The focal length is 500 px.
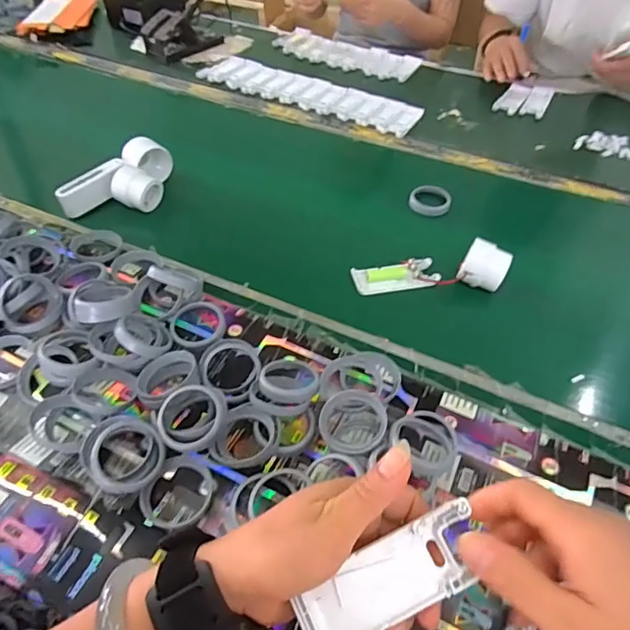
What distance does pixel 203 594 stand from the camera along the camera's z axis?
9.69 inches

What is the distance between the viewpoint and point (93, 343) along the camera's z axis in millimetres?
499

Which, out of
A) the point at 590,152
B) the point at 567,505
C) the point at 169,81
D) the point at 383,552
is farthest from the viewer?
the point at 169,81

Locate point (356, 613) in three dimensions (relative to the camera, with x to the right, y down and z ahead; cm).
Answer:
(2.2, 15.6, 25.9)

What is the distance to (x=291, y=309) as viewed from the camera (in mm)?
576

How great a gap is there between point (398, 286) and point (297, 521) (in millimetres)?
419

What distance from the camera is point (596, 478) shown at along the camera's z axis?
0.45 m

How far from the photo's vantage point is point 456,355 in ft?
6.33

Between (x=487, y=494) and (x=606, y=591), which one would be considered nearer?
(x=606, y=591)

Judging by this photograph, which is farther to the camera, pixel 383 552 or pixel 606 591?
pixel 383 552

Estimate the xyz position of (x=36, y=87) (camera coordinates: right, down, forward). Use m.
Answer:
(-0.711, -0.581, 1.268)

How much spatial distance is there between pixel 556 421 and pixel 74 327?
50.0cm

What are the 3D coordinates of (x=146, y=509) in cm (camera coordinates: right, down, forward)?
(-14.2, 16.4, 41.9)

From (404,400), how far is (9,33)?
46.59 inches

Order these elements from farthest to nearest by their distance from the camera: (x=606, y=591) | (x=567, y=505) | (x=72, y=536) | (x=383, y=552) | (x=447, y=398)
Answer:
(x=447, y=398), (x=72, y=536), (x=383, y=552), (x=567, y=505), (x=606, y=591)

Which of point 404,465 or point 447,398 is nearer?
point 404,465

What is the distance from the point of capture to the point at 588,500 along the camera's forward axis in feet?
1.42

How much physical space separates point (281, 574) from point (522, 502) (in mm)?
128

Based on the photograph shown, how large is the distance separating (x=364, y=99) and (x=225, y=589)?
2.884 feet

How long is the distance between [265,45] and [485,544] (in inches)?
43.52

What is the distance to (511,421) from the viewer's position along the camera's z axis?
479 millimetres

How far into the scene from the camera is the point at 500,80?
3.060ft

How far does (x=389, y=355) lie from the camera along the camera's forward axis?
0.53m
